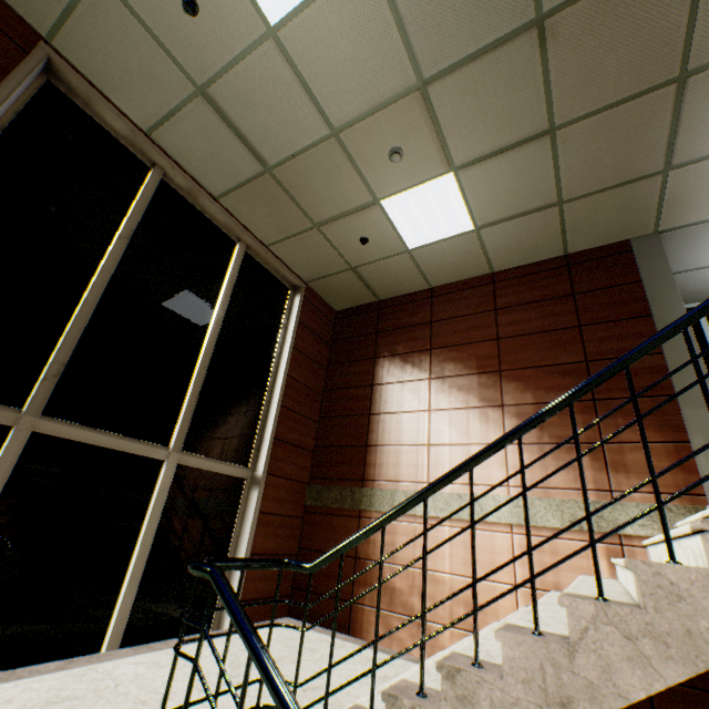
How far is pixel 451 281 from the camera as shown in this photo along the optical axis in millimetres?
5898

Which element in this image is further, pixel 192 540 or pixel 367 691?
pixel 192 540

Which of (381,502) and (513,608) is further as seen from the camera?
(381,502)

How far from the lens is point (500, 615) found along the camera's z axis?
374 centimetres

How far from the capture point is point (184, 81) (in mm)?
3572

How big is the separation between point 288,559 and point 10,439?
250cm

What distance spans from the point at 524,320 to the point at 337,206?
3038 millimetres

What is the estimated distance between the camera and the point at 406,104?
354 cm

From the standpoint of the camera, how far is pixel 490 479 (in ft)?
14.3

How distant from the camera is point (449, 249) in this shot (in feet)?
17.2

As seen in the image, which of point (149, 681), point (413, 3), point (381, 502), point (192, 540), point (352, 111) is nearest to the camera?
point (149, 681)

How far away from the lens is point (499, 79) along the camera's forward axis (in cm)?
326

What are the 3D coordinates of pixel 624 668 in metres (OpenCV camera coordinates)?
(1.03, 1.20, 1.35)

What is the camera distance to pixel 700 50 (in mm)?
2920

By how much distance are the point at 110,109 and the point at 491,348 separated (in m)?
5.38

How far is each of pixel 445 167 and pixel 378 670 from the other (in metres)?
5.32

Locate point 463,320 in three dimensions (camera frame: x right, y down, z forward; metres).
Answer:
(1.69, -0.52, 5.50)

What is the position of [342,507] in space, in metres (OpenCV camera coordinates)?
(-0.17, 2.25, 5.20)

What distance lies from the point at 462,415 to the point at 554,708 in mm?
3577

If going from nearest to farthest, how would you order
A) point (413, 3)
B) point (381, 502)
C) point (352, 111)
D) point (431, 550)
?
point (431, 550)
point (413, 3)
point (352, 111)
point (381, 502)

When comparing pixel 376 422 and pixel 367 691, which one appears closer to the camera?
pixel 367 691

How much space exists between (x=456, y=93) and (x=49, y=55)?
154 inches

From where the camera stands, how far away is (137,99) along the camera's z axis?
3.78 metres
